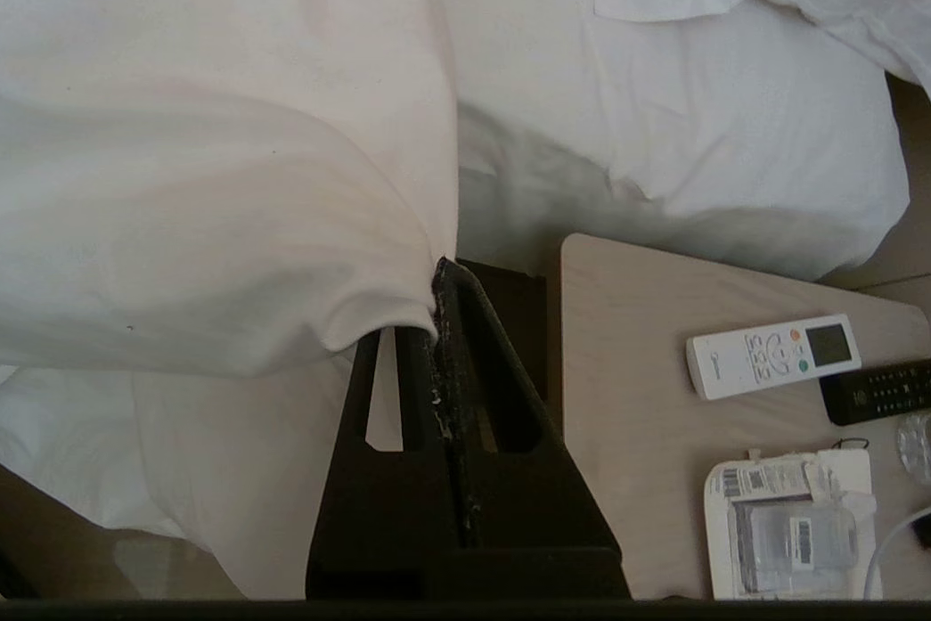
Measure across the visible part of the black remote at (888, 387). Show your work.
True size ≈ 4.3 cm
Edge pixels: (884, 366), (893, 414)
Size in the image = √((893 - 884)² + (414 - 366)²) = 49 px
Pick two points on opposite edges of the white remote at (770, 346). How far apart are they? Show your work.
True size ≈ 5.0 cm
Edge pixels: (766, 325), (778, 385)
Size in the image = √((778 - 766)² + (385 - 325)²) = 61 px
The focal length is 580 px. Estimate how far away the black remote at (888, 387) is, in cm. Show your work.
Depth = focal length × true size / size in the image = 580 × 4.3 / 49 = 50.9 cm
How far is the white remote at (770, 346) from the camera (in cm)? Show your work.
Depth = focal length × true size / size in the image = 580 × 5.0 / 61 = 47.5 cm
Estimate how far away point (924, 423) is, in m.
0.52
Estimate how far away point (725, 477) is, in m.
0.43
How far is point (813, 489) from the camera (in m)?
0.45
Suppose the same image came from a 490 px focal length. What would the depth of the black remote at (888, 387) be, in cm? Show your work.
Depth = focal length × true size / size in the image = 490 × 4.3 / 49 = 43.0 cm
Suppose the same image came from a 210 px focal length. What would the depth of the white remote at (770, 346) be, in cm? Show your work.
Depth = focal length × true size / size in the image = 210 × 5.0 / 61 = 17.2 cm
